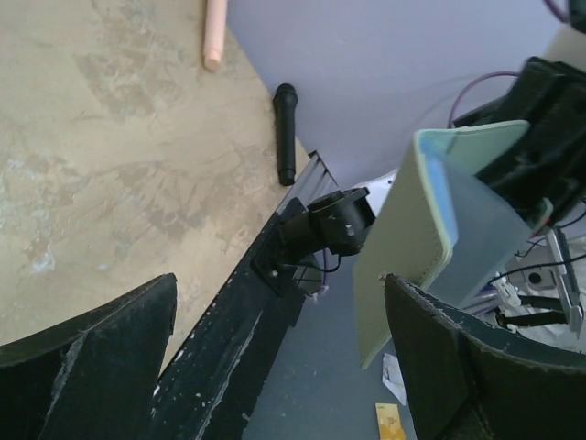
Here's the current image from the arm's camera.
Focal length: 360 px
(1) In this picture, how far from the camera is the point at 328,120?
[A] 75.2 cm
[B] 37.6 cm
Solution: A
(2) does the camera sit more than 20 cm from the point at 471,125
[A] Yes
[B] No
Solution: A
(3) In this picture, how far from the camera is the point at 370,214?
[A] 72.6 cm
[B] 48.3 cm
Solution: B
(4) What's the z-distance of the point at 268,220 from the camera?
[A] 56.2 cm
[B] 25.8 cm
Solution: A
